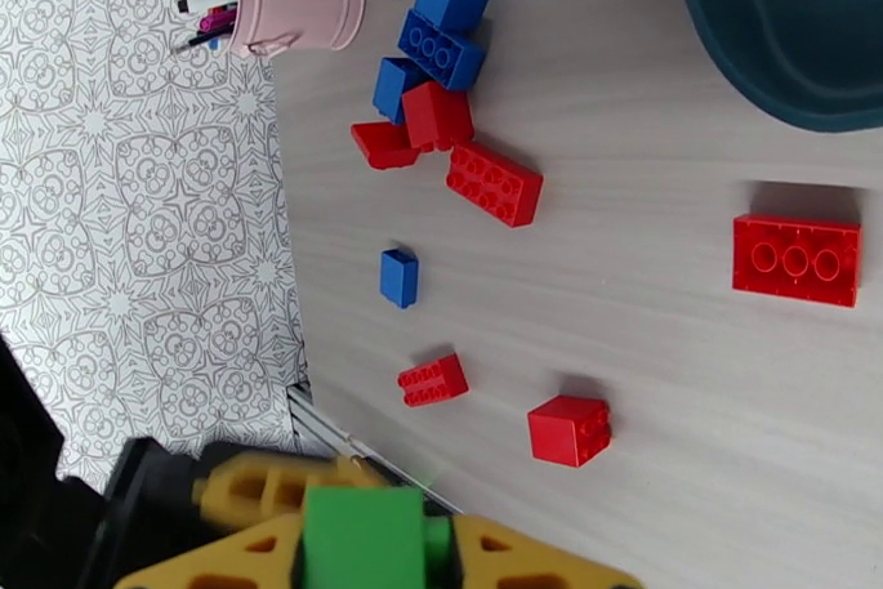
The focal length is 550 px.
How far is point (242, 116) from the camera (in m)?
0.674
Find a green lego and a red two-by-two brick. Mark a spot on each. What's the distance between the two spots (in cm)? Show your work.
Green lego: pixel (375, 557), depth ≈ 7.2 cm
Red two-by-two brick: pixel (440, 380), depth ≈ 41.0 cm
Difference across the image ≈ 5.9 cm
Depth difference = 41.0 - 7.2 = 33.8 cm
Distance = sqrt(difference across the image^2 + depth difference^2) = sqrt(5.9^2 + 33.8^2) = 34.3 cm
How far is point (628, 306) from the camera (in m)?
0.278
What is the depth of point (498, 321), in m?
0.370
